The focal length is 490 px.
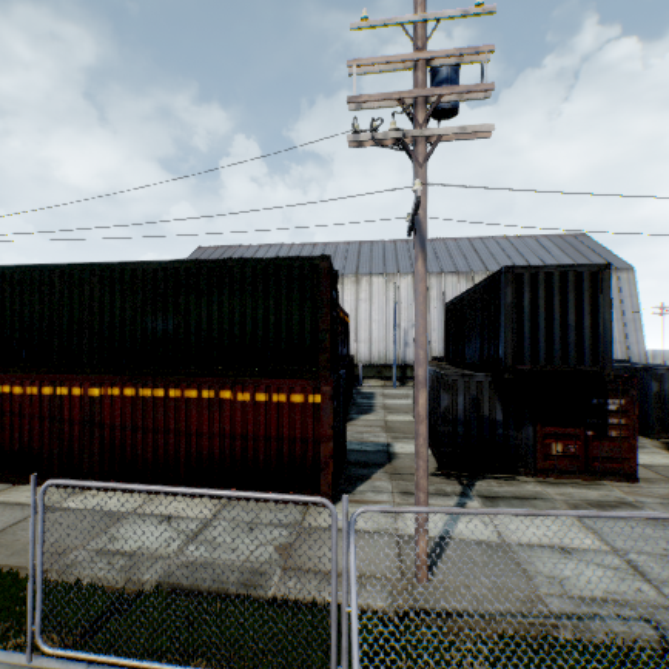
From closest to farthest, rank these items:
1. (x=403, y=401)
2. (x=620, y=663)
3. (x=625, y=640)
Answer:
(x=620, y=663)
(x=625, y=640)
(x=403, y=401)

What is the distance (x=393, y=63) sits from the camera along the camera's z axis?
8667 mm

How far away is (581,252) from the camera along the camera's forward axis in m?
55.6

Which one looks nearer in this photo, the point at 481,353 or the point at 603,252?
the point at 481,353

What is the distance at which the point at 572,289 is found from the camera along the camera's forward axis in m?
13.8

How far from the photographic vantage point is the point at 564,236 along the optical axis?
6114 cm

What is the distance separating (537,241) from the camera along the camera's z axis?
196 feet

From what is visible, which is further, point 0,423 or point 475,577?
point 0,423

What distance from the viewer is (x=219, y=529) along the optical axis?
396 inches

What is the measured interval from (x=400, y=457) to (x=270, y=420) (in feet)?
22.8

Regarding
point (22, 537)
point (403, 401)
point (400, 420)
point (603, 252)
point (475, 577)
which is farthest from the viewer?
point (603, 252)

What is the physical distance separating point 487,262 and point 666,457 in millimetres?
37202

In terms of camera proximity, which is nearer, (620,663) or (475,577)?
(620,663)

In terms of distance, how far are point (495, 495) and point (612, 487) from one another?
362cm

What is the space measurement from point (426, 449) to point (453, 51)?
6.53 m

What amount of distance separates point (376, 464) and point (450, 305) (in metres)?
10.4

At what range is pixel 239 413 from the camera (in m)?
12.1

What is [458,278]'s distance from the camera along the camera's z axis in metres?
51.6

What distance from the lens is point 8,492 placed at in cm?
1182

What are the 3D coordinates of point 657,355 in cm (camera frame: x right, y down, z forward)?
(4750, 303, 7983)

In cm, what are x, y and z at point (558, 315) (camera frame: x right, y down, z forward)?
(583, -52, 1383)

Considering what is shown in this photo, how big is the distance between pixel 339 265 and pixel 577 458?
138 feet

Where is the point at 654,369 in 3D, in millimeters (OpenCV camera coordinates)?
(13109, 1422, 22240)
